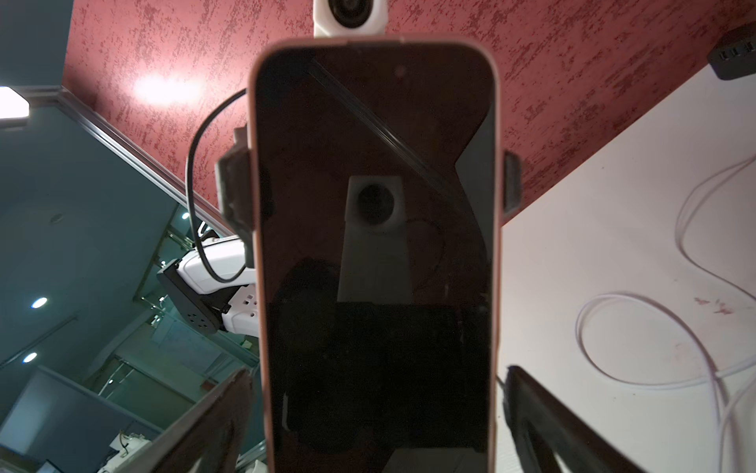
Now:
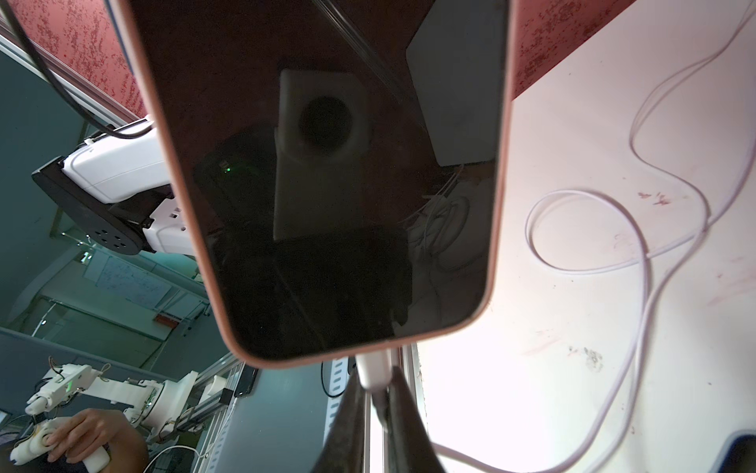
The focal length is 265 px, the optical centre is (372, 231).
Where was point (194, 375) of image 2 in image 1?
[238, 457]
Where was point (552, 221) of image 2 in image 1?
[602, 322]
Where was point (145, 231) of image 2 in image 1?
[223, 315]
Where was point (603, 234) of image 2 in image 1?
[662, 343]
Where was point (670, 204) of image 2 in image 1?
[733, 314]
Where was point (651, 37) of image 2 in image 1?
[680, 138]
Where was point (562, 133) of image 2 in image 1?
[602, 228]
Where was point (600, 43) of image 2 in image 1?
[630, 141]
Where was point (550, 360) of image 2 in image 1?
out of view
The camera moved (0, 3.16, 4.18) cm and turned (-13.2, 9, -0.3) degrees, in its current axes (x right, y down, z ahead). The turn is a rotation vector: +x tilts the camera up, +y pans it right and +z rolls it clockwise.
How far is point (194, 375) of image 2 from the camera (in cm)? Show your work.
In image 1: (238, 457)
Lens distortion: small, but non-square pixels can throw off triangulation
Depth ≈ 84.2 cm
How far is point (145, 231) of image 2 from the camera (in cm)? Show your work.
In image 1: (223, 315)
Lens distortion: small
With the camera's turn undone = (223, 315) rotated by (13.2, -9, 0.3) degrees = (171, 256)
Parallax in x = 171 − 145 = 26 px
Pixels from centre = 171 − 372 = -201 px
Depth = (focal length × move right − pixels from centre × move ahead) / parallax = (265 × 0 − (-201) × 4.18) / 26 = (0 − (-840.18)) / 26 = 840.18 / 26 = 32.3 cm
